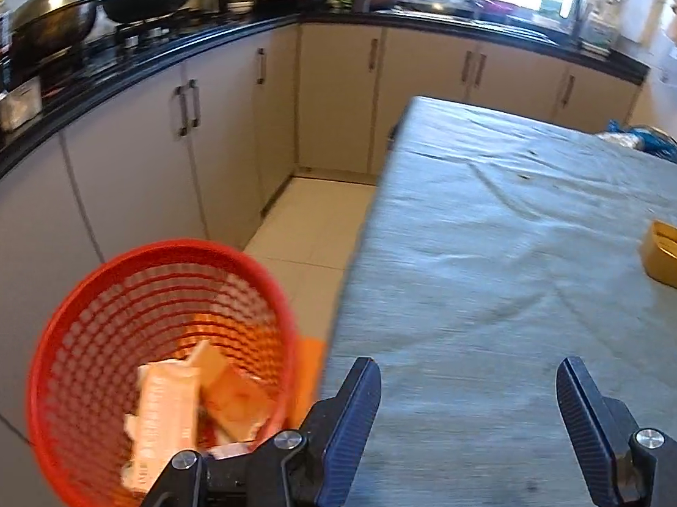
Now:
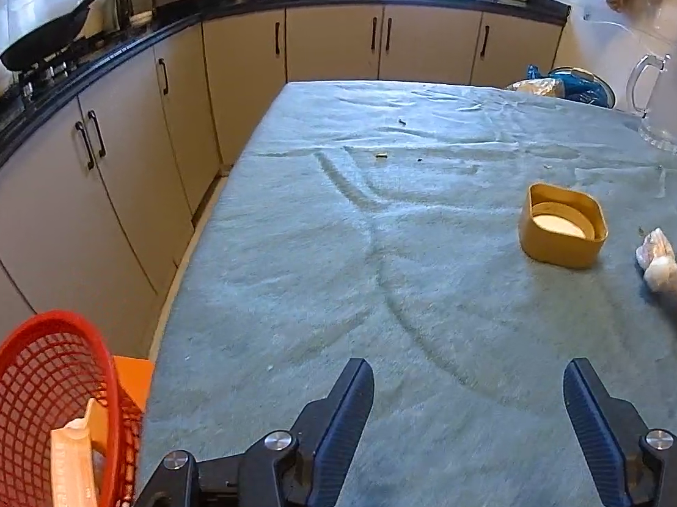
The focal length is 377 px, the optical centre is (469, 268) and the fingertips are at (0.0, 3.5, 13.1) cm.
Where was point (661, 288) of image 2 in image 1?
out of view
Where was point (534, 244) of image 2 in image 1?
[655, 265]
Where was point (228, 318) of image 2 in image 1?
[422, 278]
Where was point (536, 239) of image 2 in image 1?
[658, 261]
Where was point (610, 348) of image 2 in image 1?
out of view
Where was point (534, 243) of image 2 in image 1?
[655, 265]
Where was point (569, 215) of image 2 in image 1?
out of view
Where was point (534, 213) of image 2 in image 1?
[656, 241]
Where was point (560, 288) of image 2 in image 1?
[672, 302]
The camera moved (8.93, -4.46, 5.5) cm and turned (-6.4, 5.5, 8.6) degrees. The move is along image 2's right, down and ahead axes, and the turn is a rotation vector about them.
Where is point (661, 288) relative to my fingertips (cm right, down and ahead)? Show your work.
Match in image 1: out of view, so can't triangulate
Depth ≈ 26.3 cm
Right of the camera ≈ 14.8 cm
Down from the camera ≈ 1.5 cm
From the fingertips = (right, down, depth) − fingertips = (14.8, 1.5, 26.3) − (0.0, 3.5, 13.1) = (14.8, -2.0, 13.2) cm
Is that point where the fingertips would close? no
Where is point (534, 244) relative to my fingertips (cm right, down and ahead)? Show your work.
Match in image 1: (655, 265)
Lens distortion: too large to triangulate
Depth ≈ 27.6 cm
Right of the camera = (x − centre x) × depth ÷ focal length = (534 − 469) × 27.6 ÷ 377 = 4.8 cm
Down from the camera = (y − centre y) × depth ÷ focal length = (244 − 268) × 27.6 ÷ 377 = -1.8 cm
From the fingertips = (right, down, depth) − fingertips = (4.8, -1.8, 27.6) − (0.0, 3.5, 13.1) = (4.8, -5.3, 14.5) cm
Is that point where the fingertips would close? no
